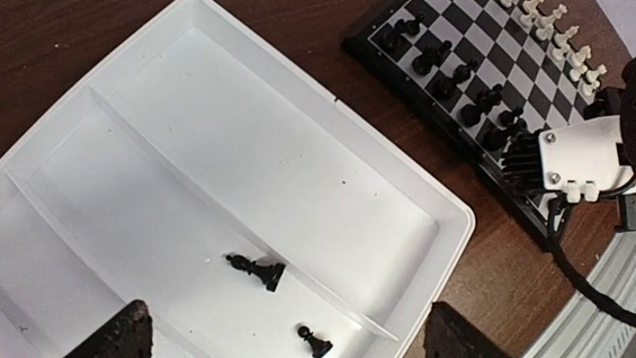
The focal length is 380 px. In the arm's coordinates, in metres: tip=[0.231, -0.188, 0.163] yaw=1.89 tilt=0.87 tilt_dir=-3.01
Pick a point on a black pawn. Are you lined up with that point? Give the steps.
Black pawn: at (319, 346)
Where the gripper would land if lowered straight down: (241, 305)
Offset right in the image ≈ 0.050 m
Offset up in the image ≈ -0.026 m
Image right, in the arm's axes = (cos(yaw), sin(yaw)) = (cos(1.89), sin(1.89)) = (-0.314, 0.949)
Image up, in the arm's axes = (-sin(yaw), cos(yaw)) = (-0.949, -0.314)
Move = offset right × image right + offset up × image up = 0.050 × (-0.314, 0.949) + (-0.026) × (-0.949, -0.314) = (0.009, 0.056) m
Goal = tip + move = (0.231, -0.188) + (0.009, 0.056) = (0.240, -0.132) m
Distance to move = √(0.009² + 0.056²) = 0.057 m
Lined up (within 0.02 m)? 0.057 ≥ 0.02, so no
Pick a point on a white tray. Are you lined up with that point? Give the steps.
White tray: at (197, 149)
Where the gripper would land if lowered straight down: (241, 305)
Offset right in the image ≈ -0.035 m
Offset up in the image ≈ 0.105 m
Image right, in the arm's axes = (cos(yaw), sin(yaw)) = (cos(1.89), sin(1.89)) = (-0.314, 0.949)
Image up, in the arm's axes = (-sin(yaw), cos(yaw)) = (-0.949, -0.314)
Move = offset right × image right + offset up × image up = -0.035 × (-0.314, 0.949) + 0.105 × (-0.949, -0.314) = (-0.089, -0.066) m
Goal = tip + move = (0.231, -0.188) + (-0.089, -0.066) = (0.142, -0.254) m
Distance to move = √((-0.089)² + (-0.066)²) = 0.111 m
Lined up (within 0.02 m)? 0.111 ≥ 0.02, so no
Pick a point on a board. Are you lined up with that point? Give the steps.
Board: at (464, 14)
Where the gripper would land if lowered straight down: (241, 305)
Offset right in the image ≈ 0.218 m
Offset up in the image ≈ 0.273 m
Image right, in the arm's axes = (cos(yaw), sin(yaw)) = (cos(1.89), sin(1.89)) = (-0.314, 0.949)
Image up, in the arm's axes = (-sin(yaw), cos(yaw)) = (-0.949, -0.314)
Move = offset right × image right + offset up × image up = 0.218 × (-0.314, 0.949) + 0.273 × (-0.949, -0.314) = (-0.328, 0.121) m
Goal = tip + move = (0.231, -0.188) + (-0.328, 0.121) = (-0.097, -0.067) m
Distance to move = √((-0.328)² + 0.121²) = 0.350 m
Lined up (within 0.02 m)? 0.350 ≥ 0.02, so no
